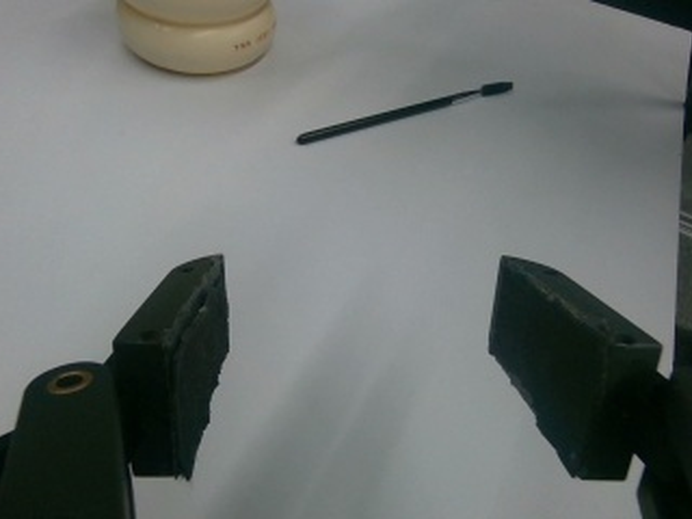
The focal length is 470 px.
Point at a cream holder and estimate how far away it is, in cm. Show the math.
Location: (191, 46)
Opposite edges: (124, 36), (271, 36)
Span in the image = 271 - 124 = 147 px
Physical span ~ 9.0 cm
Distance = focal length * physical span / span in the image = 470 * 9.0 / 147 = 28.8 cm
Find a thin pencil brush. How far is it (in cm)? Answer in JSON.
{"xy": [494, 89], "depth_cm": 32.2}
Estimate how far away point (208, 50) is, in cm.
28.1
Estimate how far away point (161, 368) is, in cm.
6.9
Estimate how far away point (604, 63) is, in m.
0.37
